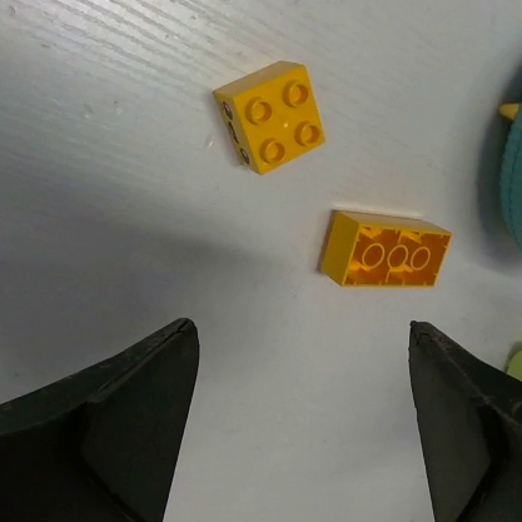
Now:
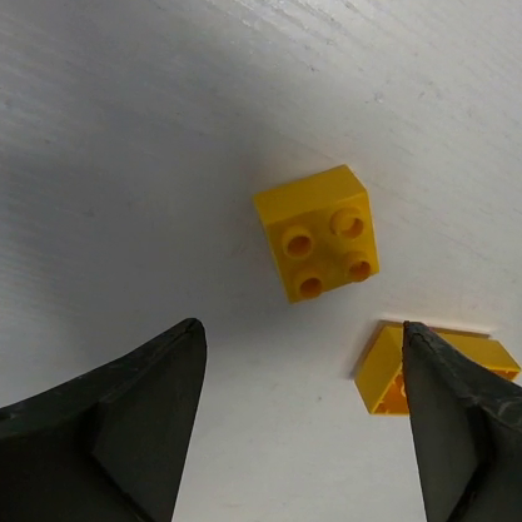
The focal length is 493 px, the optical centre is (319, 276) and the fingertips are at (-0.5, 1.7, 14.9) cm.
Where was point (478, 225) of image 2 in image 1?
[393, 114]
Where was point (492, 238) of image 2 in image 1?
[405, 126]
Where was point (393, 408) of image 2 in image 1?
[360, 281]
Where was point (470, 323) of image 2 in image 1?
[405, 209]
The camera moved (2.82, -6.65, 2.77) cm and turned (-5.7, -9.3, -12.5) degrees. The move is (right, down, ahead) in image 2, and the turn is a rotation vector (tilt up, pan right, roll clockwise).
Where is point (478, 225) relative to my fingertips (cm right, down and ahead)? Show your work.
Same point in image 1: (393, 114)
Lens distortion: small
Corrected for the turn = (393, 114) rotated by (5.7, 9.3, 12.5) degrees = (524, 80)
Disparity in y = 80 − 225 = -145 px
Pixels from centre = 80 − 276 = -196 px
Depth = (focal length × move down − pixels from centre × move ahead) ÷ disparity = (493 × (-6.65) − (-196) × 2.77) ÷ (-145) = (-3278.45 − (-542.92)) ÷ (-145) = -2735.53 ÷ (-145) = 18.9 cm
Right of the camera = (x − centre x) × depth ÷ focal length = (478 − 319) × 18.9 ÷ 493 = 6.1 cm
Down from the camera = (y − centre y) × depth ÷ focal length = (225 − 276) × 18.9 ÷ 493 = -2.0 cm
Offset = (right, down, depth) − fingertips = (6.1, -2.0, 18.9) − (-0.5, 1.7, 14.9) = (6.6, -3.7, 4.0) cm
Would the fingertips close on that exact spot? no
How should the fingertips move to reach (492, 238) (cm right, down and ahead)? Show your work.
Same point in image 1: (405, 126)
Lens distortion: small
Corrected for the turn = (405, 126) rotated by (5.7, 9.3, 12.5) degrees = (534, 95)
Disparity in y = 95 − 238 = -143 px
Pixels from centre = 95 − 276 = -181 px
Depth = (focal length × move down − pixels from centre × move ahead) ÷ disparity = (493 × (-6.65) − (-181) × 2.77) ÷ (-143) = (-3278.45 − (-501.37)) ÷ (-143) = -2777.08 ÷ (-143) = 19.4 cm
Right of the camera = (x − centre x) × depth ÷ focal length = (492 − 319) × 19.4 ÷ 493 = 6.8 cm
Down from the camera = (y − centre y) × depth ÷ focal length = (238 − 276) × 19.4 ÷ 493 = -1.5 cm
Offset = (right, down, depth) − fingertips = (6.8, -1.5, 19.4) − (-0.5, 1.7, 14.9) = (7.3, -3.2, 4.5) cm
Would the fingertips close on that exact spot? no
